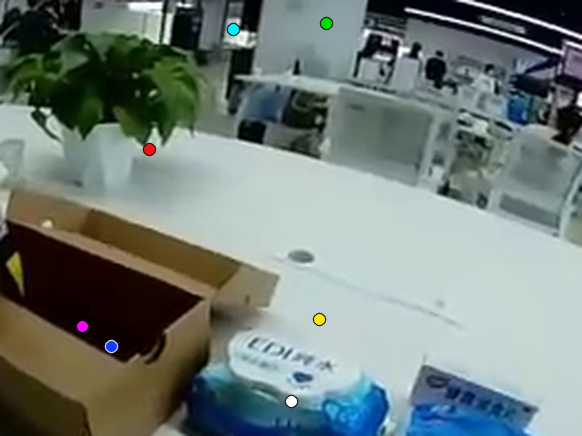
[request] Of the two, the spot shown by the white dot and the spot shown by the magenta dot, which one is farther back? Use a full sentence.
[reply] Between the spot shown by the white dot and the spot shown by the magenta dot, the object deeper in the scene is the spot shown by the magenta dot.
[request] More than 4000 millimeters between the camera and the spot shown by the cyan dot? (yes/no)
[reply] Yes
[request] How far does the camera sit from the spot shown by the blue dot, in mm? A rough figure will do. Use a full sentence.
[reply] In camera coordinates, the spot shown by the blue dot has a depth of 427 millimeters.
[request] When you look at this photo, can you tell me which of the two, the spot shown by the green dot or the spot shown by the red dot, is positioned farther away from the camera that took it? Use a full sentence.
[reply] When the spot shown by the green dot and the spot shown by the red dot are compared by camera distance, the farther is the spot shown by the green dot.
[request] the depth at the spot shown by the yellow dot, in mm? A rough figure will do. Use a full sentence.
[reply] Seen from the camera, the spot shown by the yellow dot lies at a depth of 536 millimeters.
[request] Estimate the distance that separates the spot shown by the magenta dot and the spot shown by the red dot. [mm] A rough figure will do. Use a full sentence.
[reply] As the crow flies, the spot shown by the magenta dot to the spot shown by the red dot is 770 millimeters.
